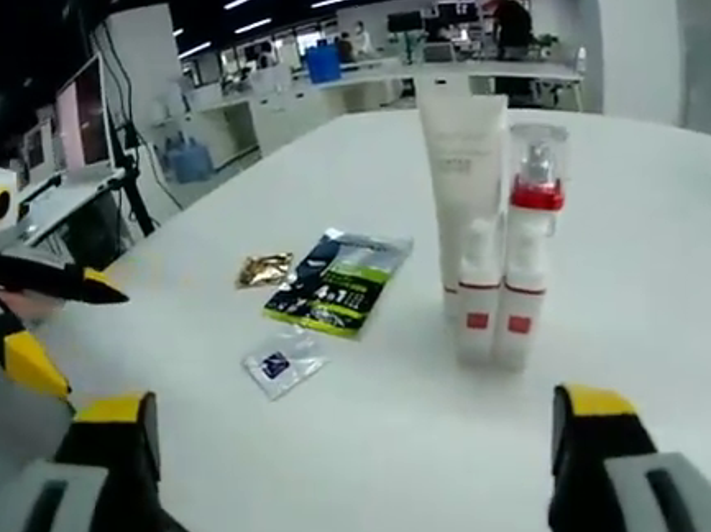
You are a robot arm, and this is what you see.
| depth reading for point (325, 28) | 478.3 centimetres |
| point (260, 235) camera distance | 49.1 centimetres |
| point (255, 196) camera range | 63.1 centimetres |
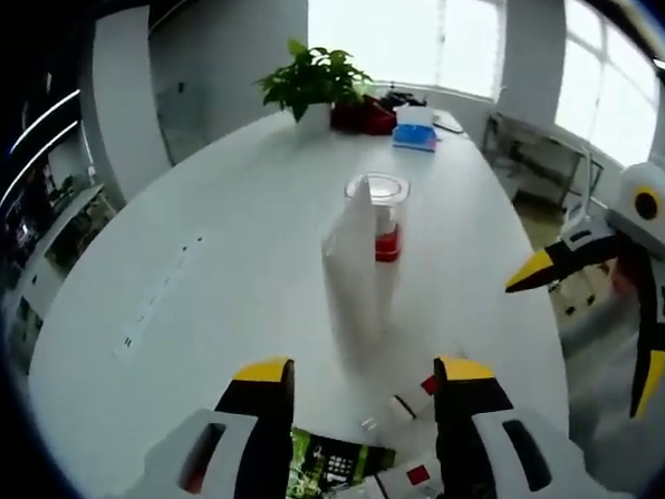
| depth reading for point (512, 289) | 14.7 centimetres |
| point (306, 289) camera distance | 28.8 centimetres |
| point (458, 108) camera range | 154.8 centimetres |
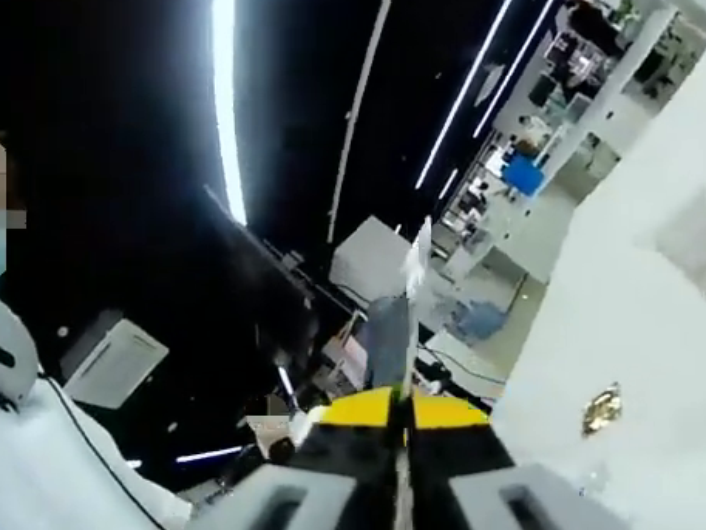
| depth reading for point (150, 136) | 167.9 centimetres |
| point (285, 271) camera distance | 60.0 centimetres |
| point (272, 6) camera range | 157.4 centimetres |
